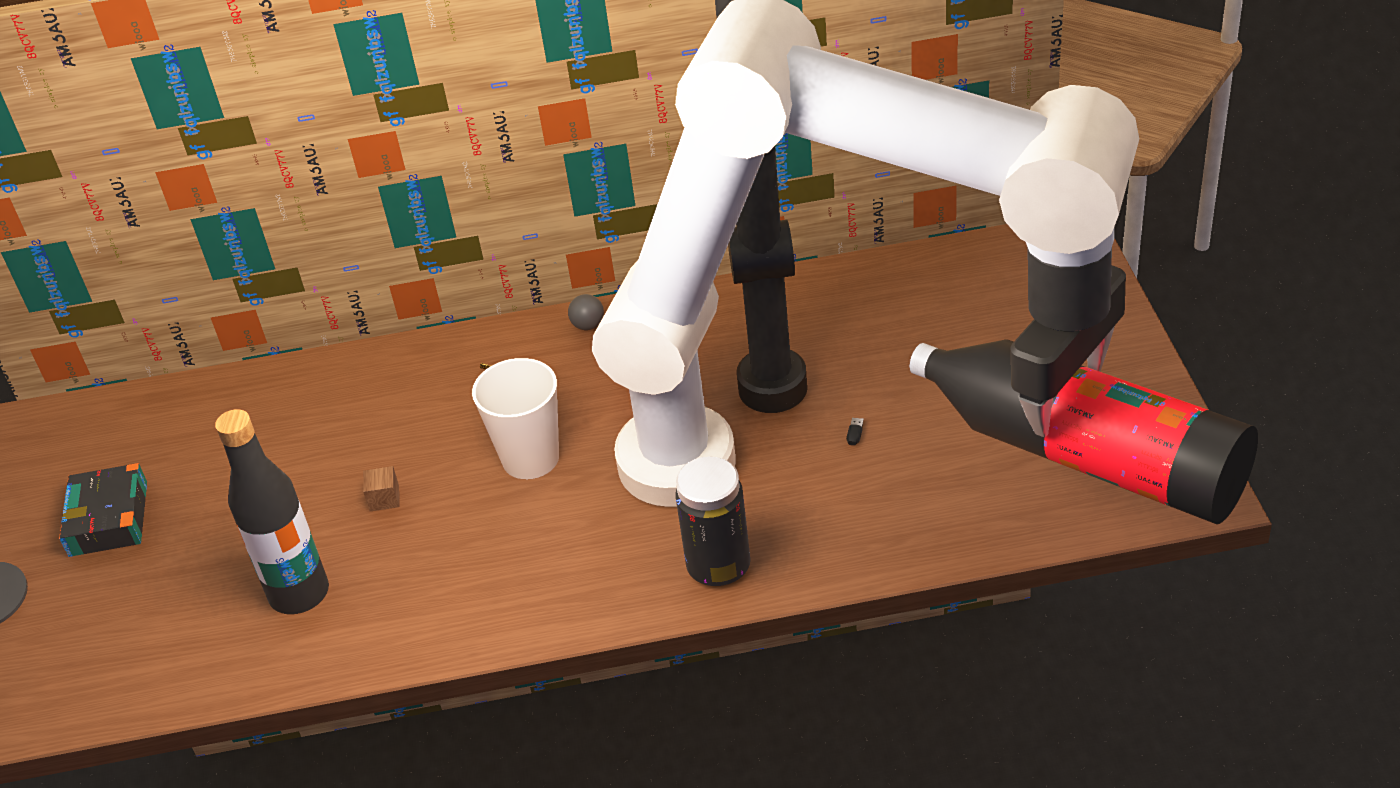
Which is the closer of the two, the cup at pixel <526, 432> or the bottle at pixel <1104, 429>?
the bottle

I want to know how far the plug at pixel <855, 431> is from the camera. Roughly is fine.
1.8 m

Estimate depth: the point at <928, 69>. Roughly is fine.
2.1 m

